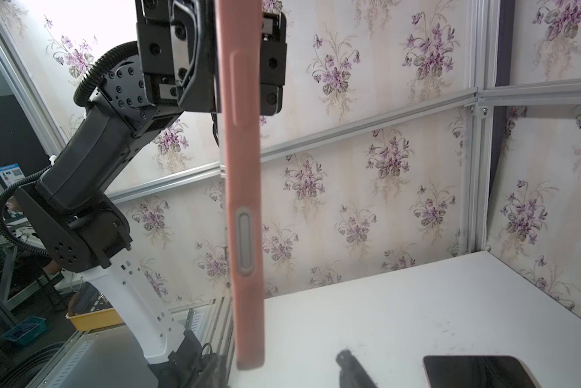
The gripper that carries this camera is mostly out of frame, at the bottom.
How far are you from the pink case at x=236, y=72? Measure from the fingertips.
0.094 m.

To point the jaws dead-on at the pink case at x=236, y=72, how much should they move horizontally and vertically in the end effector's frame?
Left 0.012 m / up 0.091 m.

